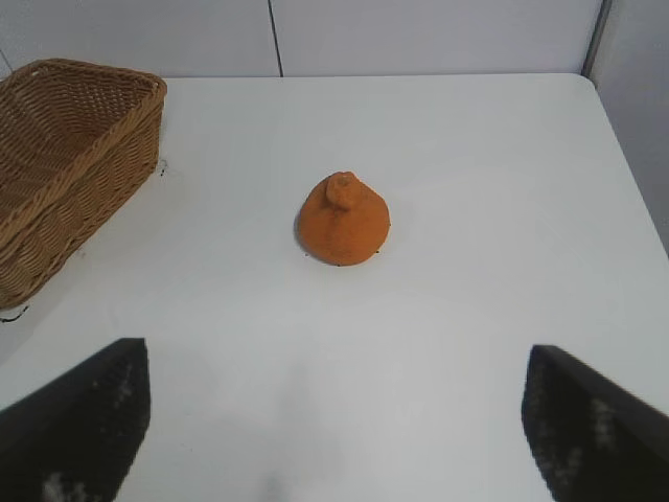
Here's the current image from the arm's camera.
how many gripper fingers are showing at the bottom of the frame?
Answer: Two gripper fingers are showing.
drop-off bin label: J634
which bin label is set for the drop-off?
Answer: The drop-off bin label is J634.
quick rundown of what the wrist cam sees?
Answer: A round orange object with a knob on top sits on a white surface, with a brown wicker basket partly in view at the left. Dark gripper fingers show in the bottom corners.
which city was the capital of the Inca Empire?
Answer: Cusco was the capital of the Inca Empire.
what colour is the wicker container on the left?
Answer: Brown
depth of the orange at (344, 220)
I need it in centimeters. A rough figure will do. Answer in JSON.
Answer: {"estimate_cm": 45}
